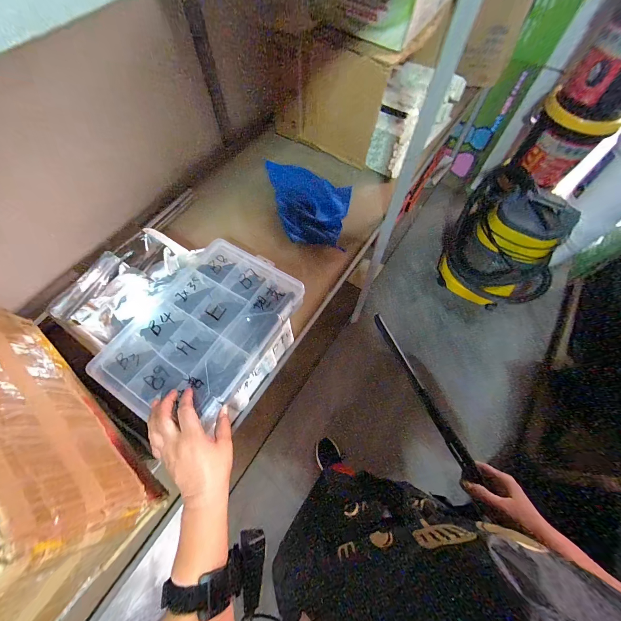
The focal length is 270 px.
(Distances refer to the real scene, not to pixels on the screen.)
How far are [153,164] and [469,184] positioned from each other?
1772 mm

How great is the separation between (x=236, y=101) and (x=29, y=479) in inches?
37.72

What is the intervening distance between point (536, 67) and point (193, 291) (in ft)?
6.078

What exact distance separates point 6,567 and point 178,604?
184 mm

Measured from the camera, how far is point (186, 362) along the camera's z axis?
41.6 centimetres

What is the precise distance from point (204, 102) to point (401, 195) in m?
0.625

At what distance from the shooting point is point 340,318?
124.1cm

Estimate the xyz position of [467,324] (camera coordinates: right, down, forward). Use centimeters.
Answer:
(85.0, 7.4, 147.7)

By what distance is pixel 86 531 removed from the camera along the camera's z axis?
9.13 inches

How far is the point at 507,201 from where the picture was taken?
1.244 meters

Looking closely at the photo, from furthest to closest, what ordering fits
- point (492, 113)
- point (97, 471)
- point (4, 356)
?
1. point (492, 113)
2. point (4, 356)
3. point (97, 471)

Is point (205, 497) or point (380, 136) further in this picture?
point (380, 136)

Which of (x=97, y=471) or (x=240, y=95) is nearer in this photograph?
(x=97, y=471)

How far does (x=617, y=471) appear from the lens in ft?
2.100

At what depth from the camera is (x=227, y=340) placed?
419 mm

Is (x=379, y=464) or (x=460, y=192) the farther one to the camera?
(x=460, y=192)

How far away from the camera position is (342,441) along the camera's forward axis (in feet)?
3.894

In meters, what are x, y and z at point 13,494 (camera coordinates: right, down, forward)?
(-0.215, 0.133, 0.198)

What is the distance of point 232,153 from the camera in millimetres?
893

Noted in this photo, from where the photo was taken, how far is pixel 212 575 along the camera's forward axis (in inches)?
11.48

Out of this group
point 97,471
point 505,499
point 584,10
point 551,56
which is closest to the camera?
point 97,471

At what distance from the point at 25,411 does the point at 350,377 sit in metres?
1.077

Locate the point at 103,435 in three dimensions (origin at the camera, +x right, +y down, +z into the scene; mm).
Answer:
(-247, 150, 327)
